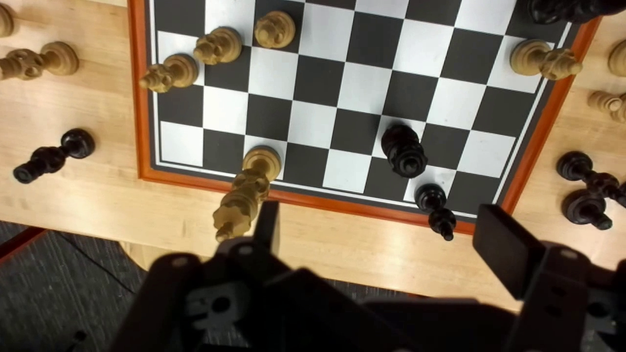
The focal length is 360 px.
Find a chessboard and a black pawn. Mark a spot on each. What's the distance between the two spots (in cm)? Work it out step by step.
Chessboard: pixel (390, 61), depth ≈ 30.0 cm
Black pawn: pixel (46, 162), depth ≈ 32.2 cm
Difference in the image plane ≈ 31.4 cm
Depth difference = 32.2 - 30.0 = 2.2 cm
Straight-line distance = sqrt(difference in the image plane^2 + depth difference^2) = sqrt(31.4^2 + 2.2^2) = 31.5 cm
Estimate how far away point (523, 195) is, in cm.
36.3
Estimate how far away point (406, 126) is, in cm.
31.2
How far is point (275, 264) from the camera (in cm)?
10.8
